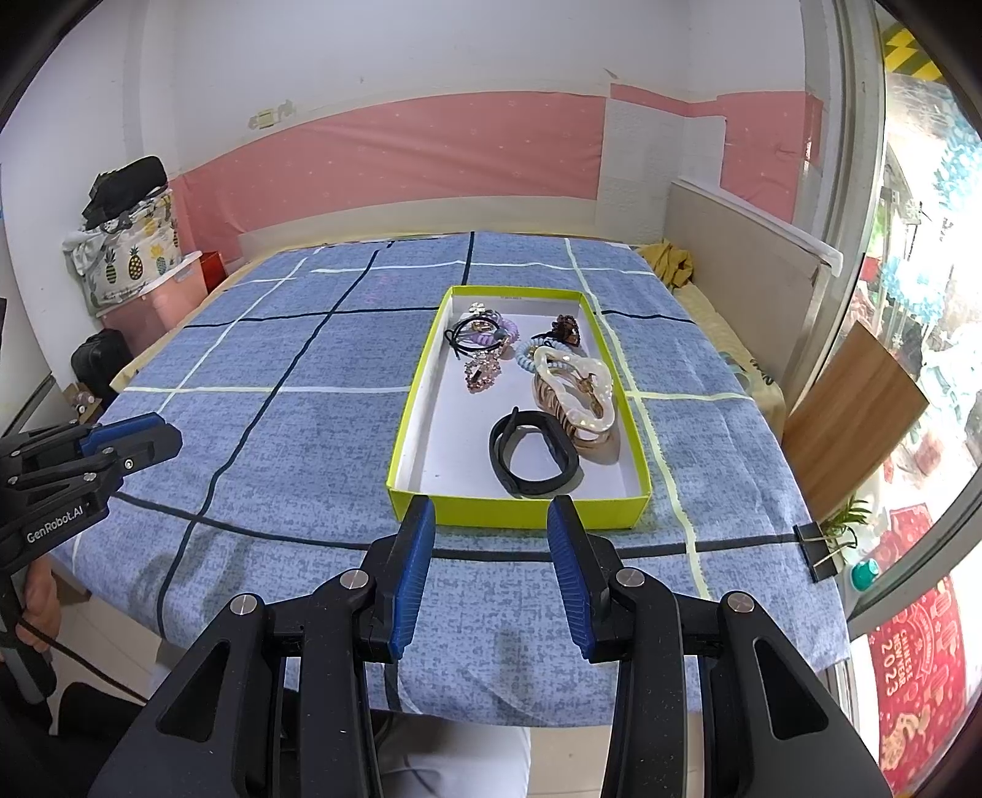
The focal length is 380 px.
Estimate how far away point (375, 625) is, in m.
0.066
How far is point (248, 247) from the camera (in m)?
1.508
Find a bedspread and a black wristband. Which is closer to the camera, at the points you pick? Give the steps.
Bedspread: pixel (284, 389), depth ~ 31.8 cm
Black wristband: pixel (564, 453), depth ~ 24.2 cm
Compare the depths: 24.2 < 31.8
Closer to the camera: black wristband
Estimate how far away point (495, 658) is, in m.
0.155
